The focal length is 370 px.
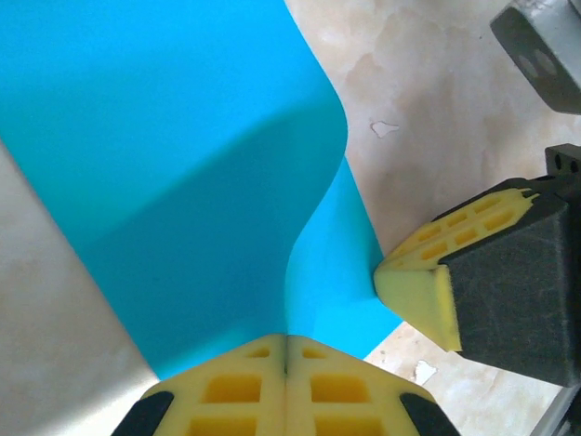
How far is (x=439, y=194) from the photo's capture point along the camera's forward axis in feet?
0.578

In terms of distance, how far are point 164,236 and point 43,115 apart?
4.4 centimetres

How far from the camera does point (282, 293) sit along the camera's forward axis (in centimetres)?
13.1

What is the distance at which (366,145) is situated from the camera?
0.495 feet

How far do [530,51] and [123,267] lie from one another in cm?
14.9

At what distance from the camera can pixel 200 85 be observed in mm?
114

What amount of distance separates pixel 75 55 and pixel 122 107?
0.055 feet

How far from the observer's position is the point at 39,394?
0.307 feet

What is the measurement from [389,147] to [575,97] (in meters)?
0.064

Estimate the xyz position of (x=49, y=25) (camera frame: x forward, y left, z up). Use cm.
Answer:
(9.3, 6.2, 5.0)

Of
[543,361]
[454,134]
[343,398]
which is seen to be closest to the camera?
[343,398]

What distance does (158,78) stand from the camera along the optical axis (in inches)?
4.22

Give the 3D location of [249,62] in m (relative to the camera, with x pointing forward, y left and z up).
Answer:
(0.122, 0.014, 0.052)

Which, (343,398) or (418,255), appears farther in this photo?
(418,255)

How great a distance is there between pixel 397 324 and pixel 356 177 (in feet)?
0.226

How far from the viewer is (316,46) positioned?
0.448 ft

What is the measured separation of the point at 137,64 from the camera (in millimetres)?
104

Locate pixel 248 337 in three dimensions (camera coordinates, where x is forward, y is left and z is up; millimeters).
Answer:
(124, 14, -41)

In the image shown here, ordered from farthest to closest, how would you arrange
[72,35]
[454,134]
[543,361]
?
[454,134]
[543,361]
[72,35]

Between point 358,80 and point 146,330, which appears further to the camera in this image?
point 358,80

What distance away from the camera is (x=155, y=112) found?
10.7 cm

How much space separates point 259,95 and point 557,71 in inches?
3.84
